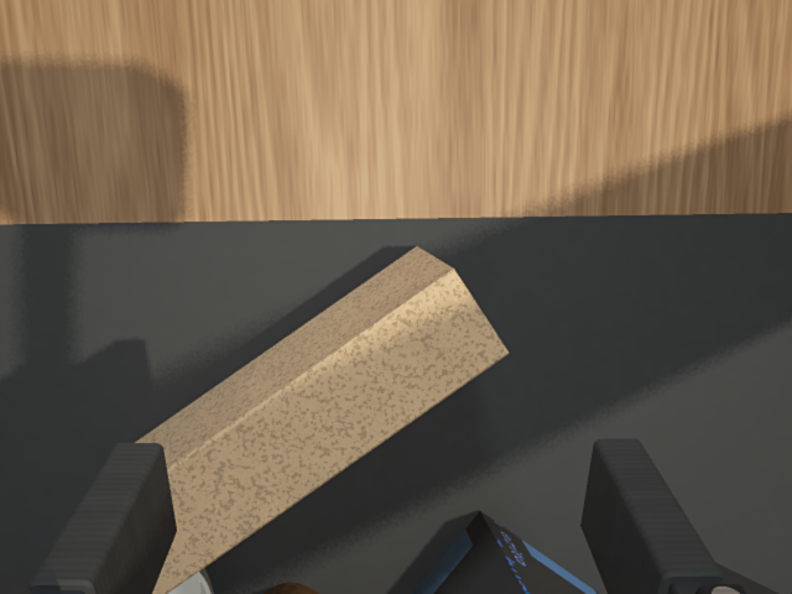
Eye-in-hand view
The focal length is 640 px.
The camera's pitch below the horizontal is 76°.
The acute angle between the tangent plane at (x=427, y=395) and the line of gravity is 90°.
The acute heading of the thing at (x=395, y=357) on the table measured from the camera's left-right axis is 34°.
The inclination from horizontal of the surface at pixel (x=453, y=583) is 90°.
